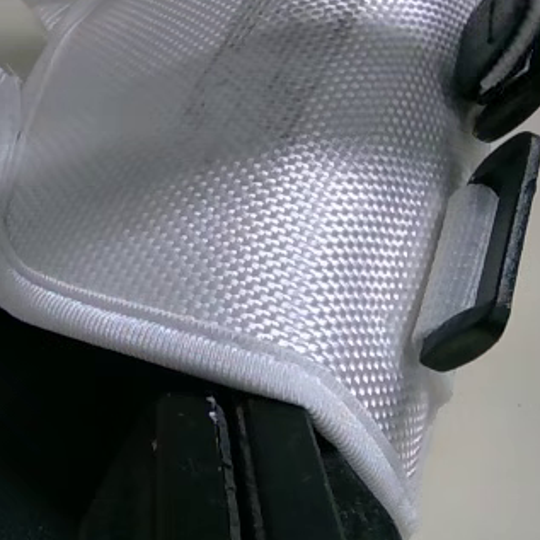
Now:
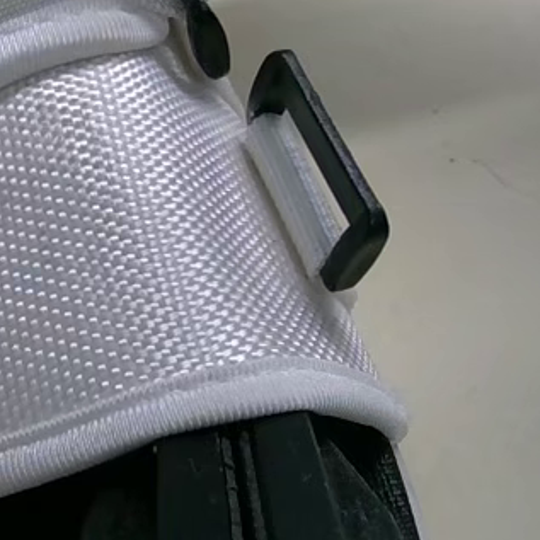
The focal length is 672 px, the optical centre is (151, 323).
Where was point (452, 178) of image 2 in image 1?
out of view
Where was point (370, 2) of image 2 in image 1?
hidden
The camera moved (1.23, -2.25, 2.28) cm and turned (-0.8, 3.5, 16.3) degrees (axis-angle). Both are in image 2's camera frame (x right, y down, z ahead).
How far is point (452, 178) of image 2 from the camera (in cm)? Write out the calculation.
Match in image 1: out of view, so can't triangulate
Depth by eye ≈ 14.6 cm
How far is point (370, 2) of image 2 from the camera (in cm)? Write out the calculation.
Match in image 1: hidden, so can't triangulate
Depth by eye ≈ 20.2 cm
